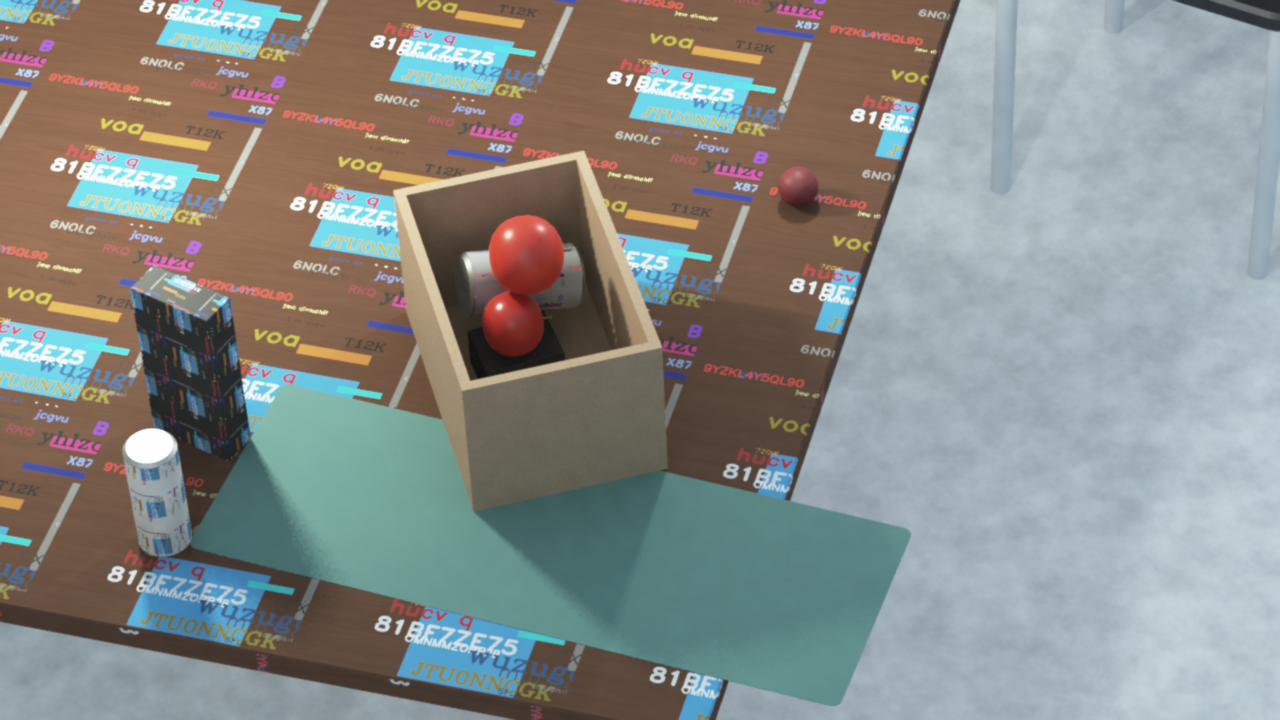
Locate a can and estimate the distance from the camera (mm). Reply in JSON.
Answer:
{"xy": [157, 492], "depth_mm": 3906}

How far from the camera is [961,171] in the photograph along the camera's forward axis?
5.59m

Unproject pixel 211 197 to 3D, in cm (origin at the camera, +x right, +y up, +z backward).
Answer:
(-46.1, 17.5, -434.9)

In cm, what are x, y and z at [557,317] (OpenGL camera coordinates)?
(-8.6, 4.4, -419.2)

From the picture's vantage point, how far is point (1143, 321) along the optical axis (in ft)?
17.60

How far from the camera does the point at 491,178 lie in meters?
4.10

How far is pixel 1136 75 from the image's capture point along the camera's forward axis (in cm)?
571.7

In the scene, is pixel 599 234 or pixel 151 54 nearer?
pixel 599 234

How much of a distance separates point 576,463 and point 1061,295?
61.16 inches

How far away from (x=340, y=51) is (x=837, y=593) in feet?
3.23

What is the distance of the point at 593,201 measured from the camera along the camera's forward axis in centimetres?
407.0

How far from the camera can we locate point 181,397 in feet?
13.24

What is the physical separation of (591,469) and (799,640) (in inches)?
11.50

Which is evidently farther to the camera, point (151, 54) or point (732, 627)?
point (151, 54)

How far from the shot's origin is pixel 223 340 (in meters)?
3.97

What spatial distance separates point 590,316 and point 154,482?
537mm

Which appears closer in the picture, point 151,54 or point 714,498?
point 714,498

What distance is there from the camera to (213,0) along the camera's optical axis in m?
4.59
